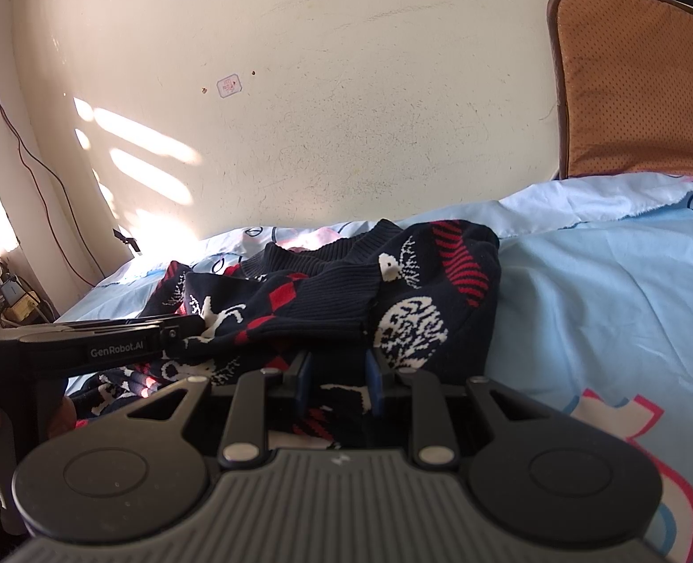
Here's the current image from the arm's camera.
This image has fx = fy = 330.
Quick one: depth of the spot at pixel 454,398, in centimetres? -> 8.1
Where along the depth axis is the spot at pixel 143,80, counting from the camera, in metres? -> 0.354
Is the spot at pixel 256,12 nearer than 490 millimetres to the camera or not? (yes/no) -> Yes.
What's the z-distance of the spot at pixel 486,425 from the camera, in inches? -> 2.5
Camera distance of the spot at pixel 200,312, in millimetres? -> 245
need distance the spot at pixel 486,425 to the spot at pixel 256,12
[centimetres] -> 42.9
